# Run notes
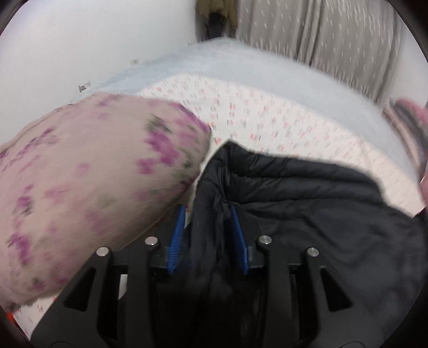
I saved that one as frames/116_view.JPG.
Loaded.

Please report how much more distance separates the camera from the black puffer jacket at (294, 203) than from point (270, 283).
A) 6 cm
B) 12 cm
B
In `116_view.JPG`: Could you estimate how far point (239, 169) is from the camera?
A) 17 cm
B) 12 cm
A
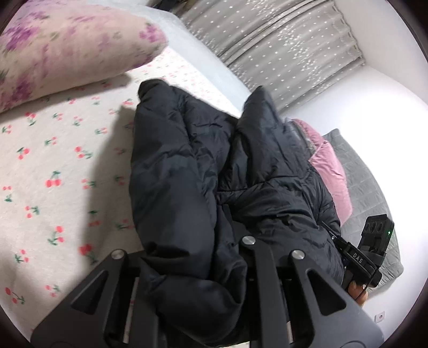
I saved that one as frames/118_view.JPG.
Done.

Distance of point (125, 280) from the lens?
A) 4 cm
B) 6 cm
B
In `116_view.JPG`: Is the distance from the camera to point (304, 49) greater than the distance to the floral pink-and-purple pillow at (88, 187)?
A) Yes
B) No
A
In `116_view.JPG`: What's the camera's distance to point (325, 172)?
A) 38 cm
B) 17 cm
B
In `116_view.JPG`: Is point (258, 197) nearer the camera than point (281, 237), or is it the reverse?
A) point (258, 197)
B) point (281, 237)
B
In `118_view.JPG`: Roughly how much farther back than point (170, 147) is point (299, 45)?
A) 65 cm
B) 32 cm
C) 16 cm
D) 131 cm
D
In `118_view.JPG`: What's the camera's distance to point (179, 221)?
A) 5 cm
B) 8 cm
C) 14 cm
B
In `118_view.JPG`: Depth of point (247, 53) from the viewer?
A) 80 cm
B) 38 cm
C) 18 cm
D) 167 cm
D
